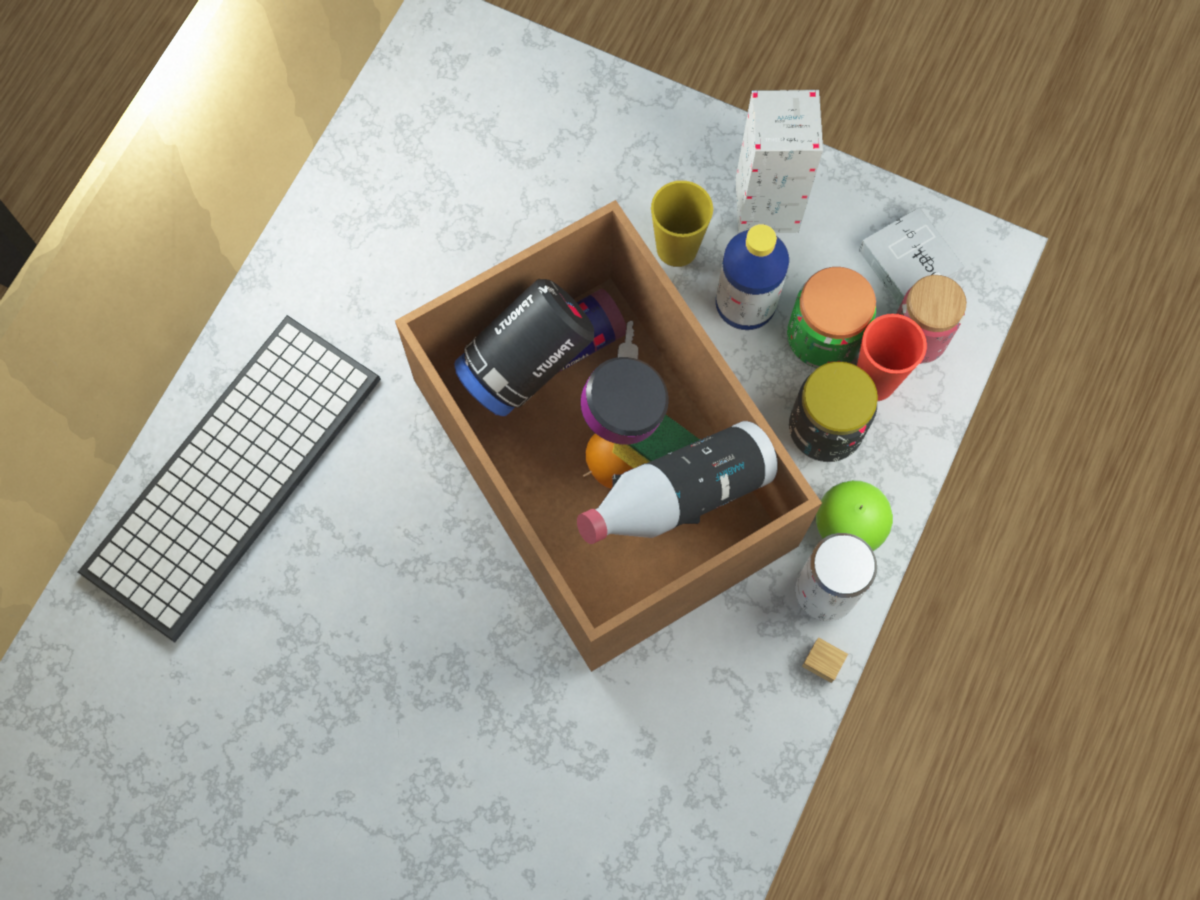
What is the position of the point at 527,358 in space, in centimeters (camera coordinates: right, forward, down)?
(-7.4, 151.2, -9.3)

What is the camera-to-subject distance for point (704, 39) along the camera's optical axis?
9.248 ft

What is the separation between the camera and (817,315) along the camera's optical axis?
156.8cm

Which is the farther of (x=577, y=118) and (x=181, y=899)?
(x=577, y=118)

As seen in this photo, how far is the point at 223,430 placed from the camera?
161.3cm

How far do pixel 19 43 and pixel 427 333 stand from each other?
169.6 cm

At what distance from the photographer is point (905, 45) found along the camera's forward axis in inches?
110.90

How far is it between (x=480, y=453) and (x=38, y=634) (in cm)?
52.3

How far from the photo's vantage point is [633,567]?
1.583 m

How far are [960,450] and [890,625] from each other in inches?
13.25

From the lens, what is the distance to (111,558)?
156.9 centimetres

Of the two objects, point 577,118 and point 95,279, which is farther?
point 577,118

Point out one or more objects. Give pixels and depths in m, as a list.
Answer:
- keyboard (229, 478): 1.597 m
- bottle (751, 278): 1.556 m

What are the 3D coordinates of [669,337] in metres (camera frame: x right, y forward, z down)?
(0.074, 1.589, -0.120)

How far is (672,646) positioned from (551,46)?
738mm

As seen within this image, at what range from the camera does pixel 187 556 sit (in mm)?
1570

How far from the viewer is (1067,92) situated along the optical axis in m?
2.787

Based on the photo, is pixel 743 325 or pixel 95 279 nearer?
pixel 95 279
